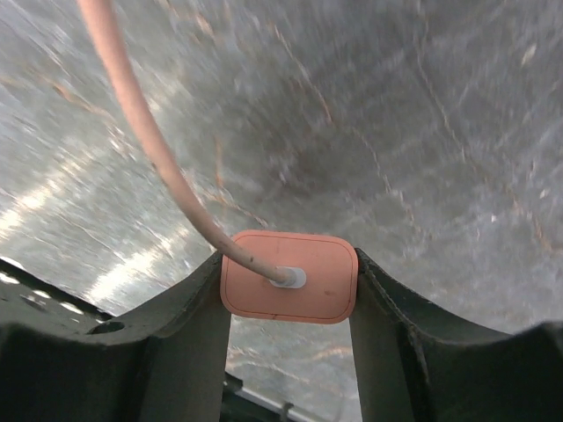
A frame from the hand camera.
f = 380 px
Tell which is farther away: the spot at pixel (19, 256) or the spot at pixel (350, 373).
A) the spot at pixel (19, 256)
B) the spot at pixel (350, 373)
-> B)
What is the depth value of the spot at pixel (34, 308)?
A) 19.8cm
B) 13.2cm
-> A)
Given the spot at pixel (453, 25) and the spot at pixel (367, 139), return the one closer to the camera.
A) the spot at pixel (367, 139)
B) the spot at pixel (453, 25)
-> B)
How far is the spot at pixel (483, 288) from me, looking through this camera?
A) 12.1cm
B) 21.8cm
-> B)
